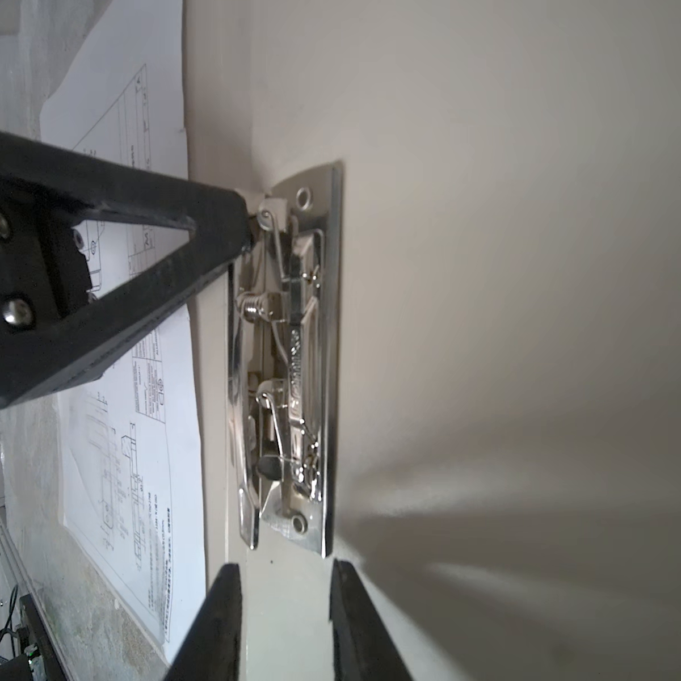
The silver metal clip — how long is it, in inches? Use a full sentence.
The object referred to as the silver metal clip is roughly 4.1 in long.
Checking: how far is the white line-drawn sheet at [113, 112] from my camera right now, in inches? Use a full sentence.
From the viewpoint of this photo, the white line-drawn sheet is 7.7 in away.
